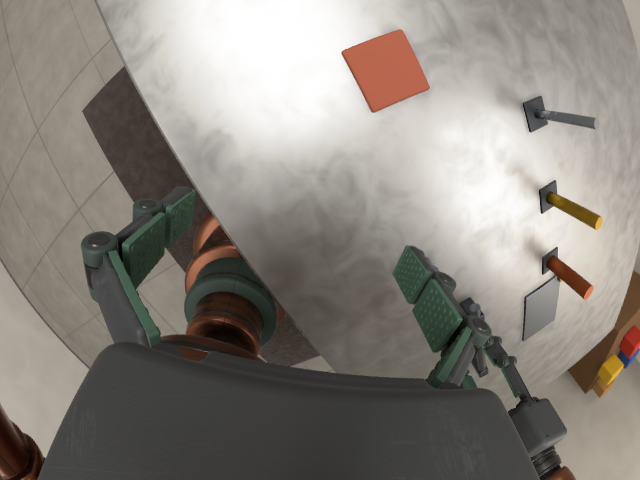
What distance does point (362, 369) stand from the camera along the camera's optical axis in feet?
1.73

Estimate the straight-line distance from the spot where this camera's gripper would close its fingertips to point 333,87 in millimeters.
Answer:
229

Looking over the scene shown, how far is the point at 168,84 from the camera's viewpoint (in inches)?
10.98

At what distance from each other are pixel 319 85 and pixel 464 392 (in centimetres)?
33.8

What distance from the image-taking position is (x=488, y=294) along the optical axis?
1.536 feet

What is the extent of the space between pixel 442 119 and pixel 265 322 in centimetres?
69.1

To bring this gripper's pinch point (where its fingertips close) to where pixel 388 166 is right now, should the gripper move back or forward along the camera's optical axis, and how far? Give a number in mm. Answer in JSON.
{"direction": "forward", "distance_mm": 181}

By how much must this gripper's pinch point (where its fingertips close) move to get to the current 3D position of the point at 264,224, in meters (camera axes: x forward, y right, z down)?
(0.205, -0.065, -0.018)

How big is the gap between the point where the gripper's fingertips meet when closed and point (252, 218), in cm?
21.7

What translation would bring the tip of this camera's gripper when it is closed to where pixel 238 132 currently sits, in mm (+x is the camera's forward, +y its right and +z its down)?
(148, -91, -133)

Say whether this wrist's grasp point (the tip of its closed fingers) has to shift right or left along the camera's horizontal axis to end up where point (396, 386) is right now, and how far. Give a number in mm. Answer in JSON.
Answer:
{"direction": "right", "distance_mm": 29}

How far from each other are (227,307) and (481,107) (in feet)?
2.27

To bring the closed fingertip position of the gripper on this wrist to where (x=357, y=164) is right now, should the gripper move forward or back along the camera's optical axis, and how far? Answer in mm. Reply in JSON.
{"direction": "forward", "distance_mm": 177}

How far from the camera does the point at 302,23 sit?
0.26m

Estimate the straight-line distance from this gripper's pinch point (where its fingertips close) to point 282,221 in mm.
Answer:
210

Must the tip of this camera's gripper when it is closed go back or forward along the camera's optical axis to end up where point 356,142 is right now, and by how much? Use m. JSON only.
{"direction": "forward", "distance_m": 0.165}

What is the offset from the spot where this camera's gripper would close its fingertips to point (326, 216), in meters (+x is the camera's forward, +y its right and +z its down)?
(0.206, 0.021, -0.029)

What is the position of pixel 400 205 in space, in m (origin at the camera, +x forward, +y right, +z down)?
(0.376, 0.114, -0.049)

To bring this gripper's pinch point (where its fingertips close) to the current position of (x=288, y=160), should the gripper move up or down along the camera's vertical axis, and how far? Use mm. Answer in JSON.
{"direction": "up", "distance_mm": 98}

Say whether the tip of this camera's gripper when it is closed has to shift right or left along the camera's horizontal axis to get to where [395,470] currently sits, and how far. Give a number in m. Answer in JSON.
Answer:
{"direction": "right", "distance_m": 0.024}
